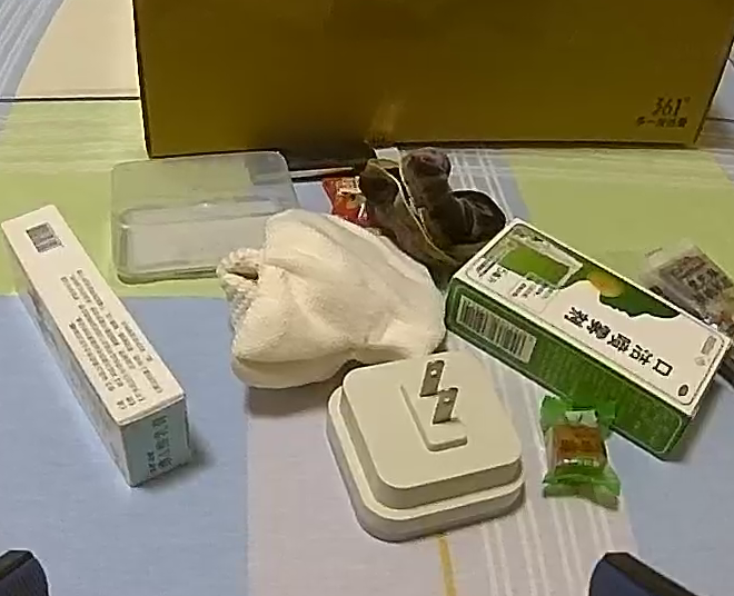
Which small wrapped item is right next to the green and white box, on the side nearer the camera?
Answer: A small snack in a clear green wrapper is next to the green and white box.
What distance is the white plug at pixel (427,448) from the camera at?
Answer: approximately 11.2 inches
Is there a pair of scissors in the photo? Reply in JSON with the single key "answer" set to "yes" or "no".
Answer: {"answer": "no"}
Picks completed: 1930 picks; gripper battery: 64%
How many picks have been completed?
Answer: 1930 picks have been completed.
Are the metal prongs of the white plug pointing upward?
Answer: Yes, the plug's two metal prongs are pointing upward.
